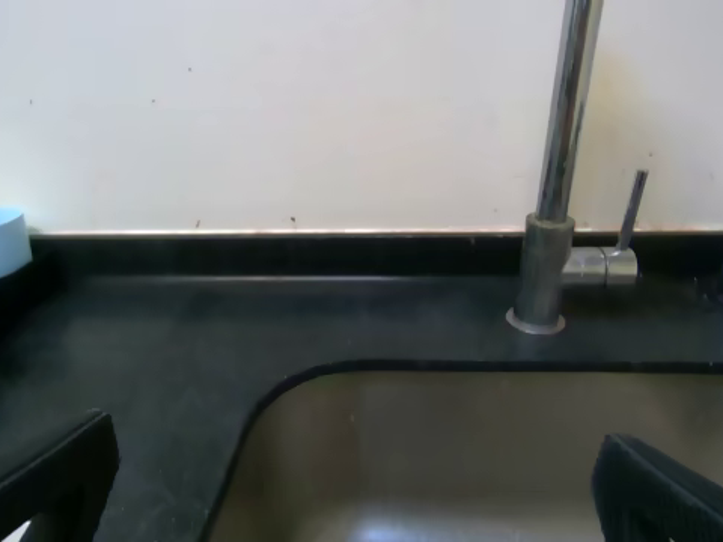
- Depth estimate for the faucet near (561, 166), please. A rough figure will do.
- 0.39 meters
- Which is the more faraway one, the spot at pixel (277, 408) or the spot at pixel (160, 133)?
- the spot at pixel (160, 133)
- What is the distance between the camera and the spot at pixel (317, 398)? A rough figure will do.
- 0.37 meters
- Next: the spot at pixel (324, 237) or the spot at pixel (320, 328), which is closer to the camera?
- the spot at pixel (320, 328)
- the spot at pixel (452, 197) further than 0.33 meters from cam
Yes or no?
- yes
- From this vantage point, how far off is the spot at pixel (77, 145)? A rough figure will do.
- 0.50 meters
- Compute the norm of the vector from the spot at pixel (320, 328) to the faucet near (561, 166). A rough figure will do.
- 0.24 meters
- Distance of the spot at pixel (277, 408) relative to the spot at pixel (77, 145)? A rough figure will do.
- 0.36 meters
